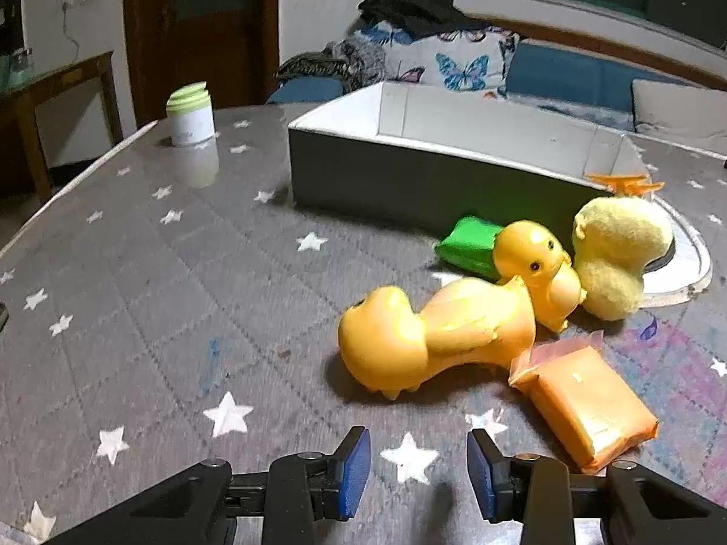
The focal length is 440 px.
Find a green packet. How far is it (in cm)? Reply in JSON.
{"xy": [467, 247], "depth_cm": 28.2}
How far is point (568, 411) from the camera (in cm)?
19.0
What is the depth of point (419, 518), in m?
0.17
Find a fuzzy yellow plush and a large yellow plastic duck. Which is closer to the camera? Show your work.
Fuzzy yellow plush: at (619, 234), depth ≈ 23.5 cm
Large yellow plastic duck: at (474, 322), depth ≈ 19.5 cm
Compare the depths: 19.5 < 23.5
Closer to the camera: large yellow plastic duck
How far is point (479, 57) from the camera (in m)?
1.47
